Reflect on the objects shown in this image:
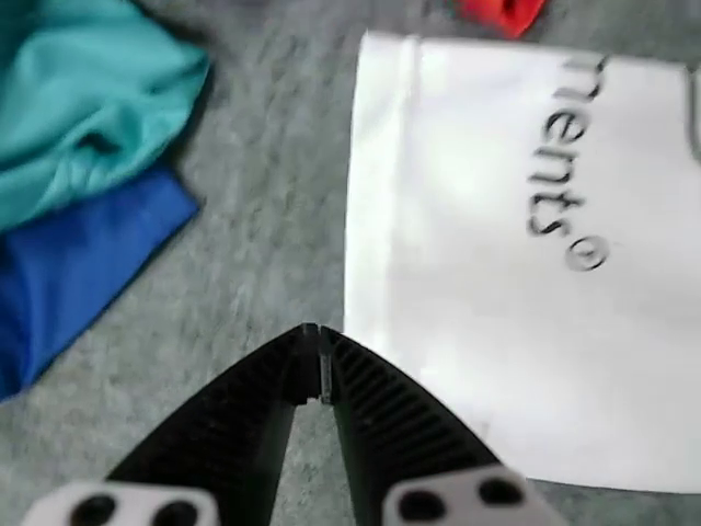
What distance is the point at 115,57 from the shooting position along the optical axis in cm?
15.3

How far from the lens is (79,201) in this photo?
16.7cm

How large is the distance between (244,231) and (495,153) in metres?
0.088

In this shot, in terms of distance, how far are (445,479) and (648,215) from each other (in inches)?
5.20

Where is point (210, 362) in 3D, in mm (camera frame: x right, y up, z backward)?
(-46, -38, -180)

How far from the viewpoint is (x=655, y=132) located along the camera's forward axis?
0.527ft

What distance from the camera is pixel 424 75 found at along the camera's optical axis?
162mm

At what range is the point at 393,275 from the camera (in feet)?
0.563

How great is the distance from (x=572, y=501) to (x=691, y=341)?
0.229 ft

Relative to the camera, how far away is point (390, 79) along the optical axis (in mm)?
162

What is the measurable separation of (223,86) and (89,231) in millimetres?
67

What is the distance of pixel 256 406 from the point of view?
98 mm

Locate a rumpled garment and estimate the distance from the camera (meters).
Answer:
(88,98), 0.156 meters

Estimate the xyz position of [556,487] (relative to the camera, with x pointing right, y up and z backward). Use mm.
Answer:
(78, -82, -178)

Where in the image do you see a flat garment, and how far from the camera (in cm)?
(77, 262), 17.2 cm

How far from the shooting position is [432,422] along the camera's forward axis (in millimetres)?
93
